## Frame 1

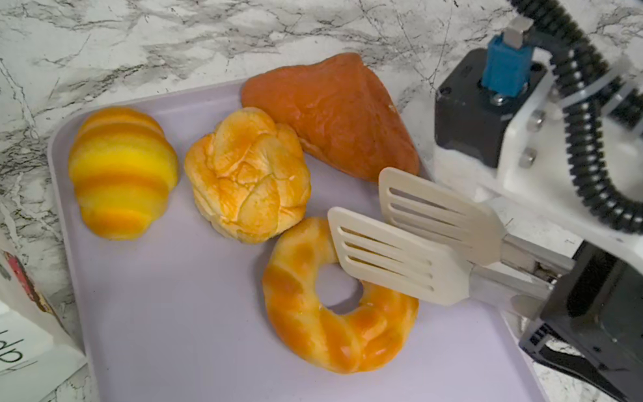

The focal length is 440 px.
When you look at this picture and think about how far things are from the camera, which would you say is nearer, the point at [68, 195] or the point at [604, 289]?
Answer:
The point at [604, 289]
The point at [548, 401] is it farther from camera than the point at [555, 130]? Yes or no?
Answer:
Yes
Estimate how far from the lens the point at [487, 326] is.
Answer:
12.5 inches
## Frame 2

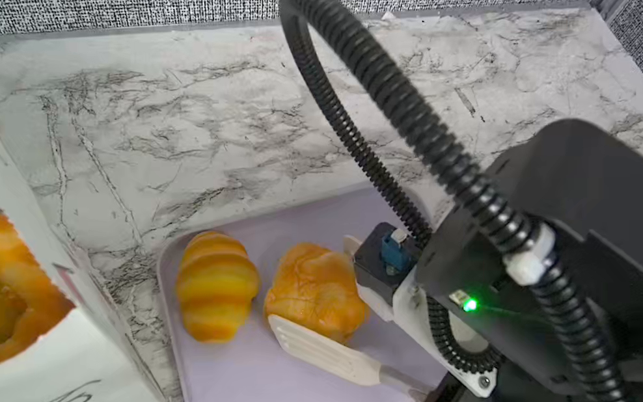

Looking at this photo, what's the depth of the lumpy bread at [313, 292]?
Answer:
13.2 inches
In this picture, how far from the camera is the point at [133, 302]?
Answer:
14.2 inches
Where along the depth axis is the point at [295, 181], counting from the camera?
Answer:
17.9 inches
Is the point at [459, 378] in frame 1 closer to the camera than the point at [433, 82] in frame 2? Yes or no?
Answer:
Yes
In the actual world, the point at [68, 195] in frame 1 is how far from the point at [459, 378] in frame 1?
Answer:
11.5 inches
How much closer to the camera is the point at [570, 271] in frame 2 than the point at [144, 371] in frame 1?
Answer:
5.3 inches
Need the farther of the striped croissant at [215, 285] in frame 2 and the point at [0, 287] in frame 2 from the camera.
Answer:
The striped croissant at [215, 285] in frame 2
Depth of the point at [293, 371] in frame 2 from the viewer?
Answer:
13.7 inches
